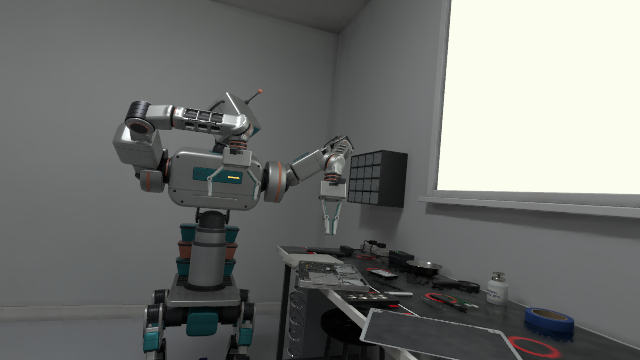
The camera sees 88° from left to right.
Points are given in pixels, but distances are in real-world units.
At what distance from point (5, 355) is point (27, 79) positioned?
1760mm

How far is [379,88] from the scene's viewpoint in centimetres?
221.6

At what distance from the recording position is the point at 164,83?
101.88 inches

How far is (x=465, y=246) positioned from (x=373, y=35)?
5.524 feet

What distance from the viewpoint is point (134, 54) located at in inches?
99.29

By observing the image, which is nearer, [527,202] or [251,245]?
[527,202]

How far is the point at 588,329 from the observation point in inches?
35.37

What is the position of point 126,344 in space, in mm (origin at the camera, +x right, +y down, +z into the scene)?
(-1218, 1035, 2083)

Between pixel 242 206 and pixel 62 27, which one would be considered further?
pixel 62 27

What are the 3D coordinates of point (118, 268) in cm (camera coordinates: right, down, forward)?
(-150.1, 65.9, 246.6)

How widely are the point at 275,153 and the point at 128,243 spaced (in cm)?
132.6

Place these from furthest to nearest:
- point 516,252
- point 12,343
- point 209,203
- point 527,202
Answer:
point 12,343, point 209,203, point 516,252, point 527,202

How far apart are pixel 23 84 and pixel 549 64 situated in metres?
3.07

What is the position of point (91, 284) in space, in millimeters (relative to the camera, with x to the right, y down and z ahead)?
(-1663, 760, 2408)

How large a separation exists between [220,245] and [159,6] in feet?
6.90

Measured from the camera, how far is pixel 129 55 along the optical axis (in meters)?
2.51

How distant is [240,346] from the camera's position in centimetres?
148.4

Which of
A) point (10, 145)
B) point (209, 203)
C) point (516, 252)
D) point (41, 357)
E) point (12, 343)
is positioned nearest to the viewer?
point (516, 252)

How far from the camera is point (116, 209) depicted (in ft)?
8.09

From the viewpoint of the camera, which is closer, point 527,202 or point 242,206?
point 527,202

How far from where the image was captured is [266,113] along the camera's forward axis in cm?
284.8

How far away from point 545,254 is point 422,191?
2.213 ft

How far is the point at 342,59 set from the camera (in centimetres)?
293.4
